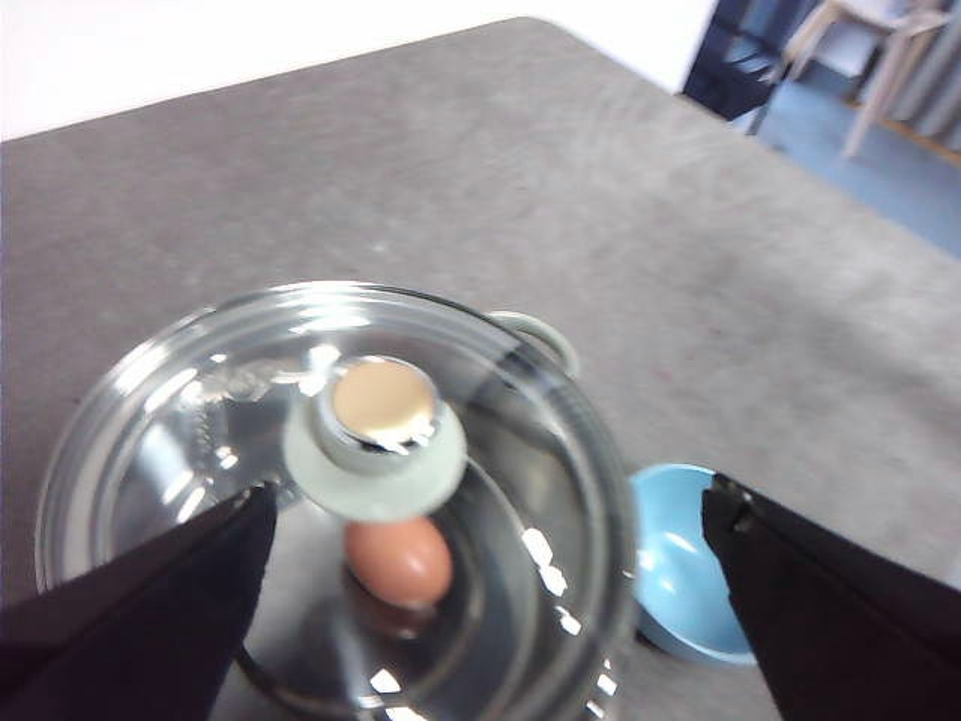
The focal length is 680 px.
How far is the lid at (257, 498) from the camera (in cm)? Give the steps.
Actual span ≈ 24.2 cm
Opposite edges: (43, 496), (632, 504)
Apparent span = √((632 - 43)² + (504 - 496)²) = 589 px
Distance from the camera = focal length × actual span / apparent span = 680 × 24.2 / 589 = 27.9 cm
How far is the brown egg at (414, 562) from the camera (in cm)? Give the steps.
Actual span ≈ 5.0 cm
Opposite edges: (351, 568), (451, 560)
Apparent span = √((451 - 351)² + (568 - 560)²) = 100 px
Distance from the camera = focal length × actual span / apparent span = 680 × 5.0 / 100 = 34.0 cm
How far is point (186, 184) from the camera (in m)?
0.596
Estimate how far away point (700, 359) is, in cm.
58.8
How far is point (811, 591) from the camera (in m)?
0.099
